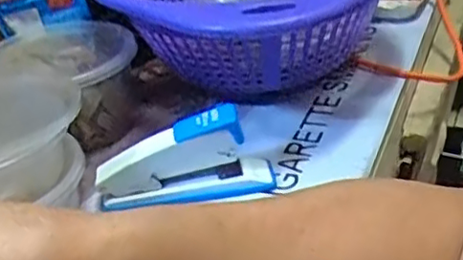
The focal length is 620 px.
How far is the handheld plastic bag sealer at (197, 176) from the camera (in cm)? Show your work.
Edges: (84, 204), (275, 175)
Real size ≈ 12.5 cm
Size in pixels = √((275 - 84)² + (204 - 175)²) = 193 px
Depth = focal length · real size / size in pixels = 620 · 12.5 / 193 = 40.2 cm
